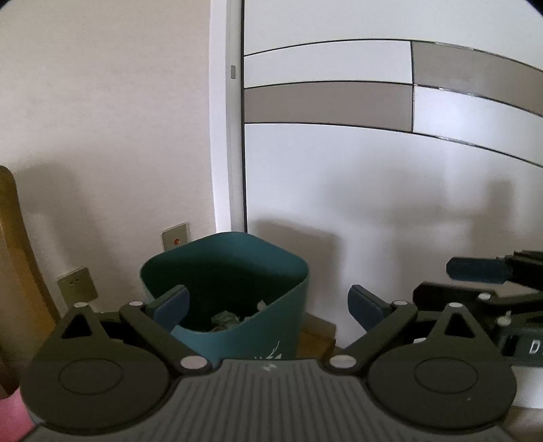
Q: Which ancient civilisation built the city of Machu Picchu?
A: The Inca
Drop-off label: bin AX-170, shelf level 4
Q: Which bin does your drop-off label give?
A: The label gives bin AX-170.
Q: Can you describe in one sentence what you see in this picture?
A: Two black gripper fingers are in front of a dark green open-topped container, with a pale wall and white panels with grey bands behind it.
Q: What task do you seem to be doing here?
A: I seem to be reaching towards a container, perhaps to put something in it or take something out, though the exact task isn't clear.
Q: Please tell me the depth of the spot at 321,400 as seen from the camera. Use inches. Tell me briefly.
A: 1.8in, roughly.
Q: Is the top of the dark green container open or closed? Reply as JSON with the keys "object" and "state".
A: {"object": "dark green container", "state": "open"}
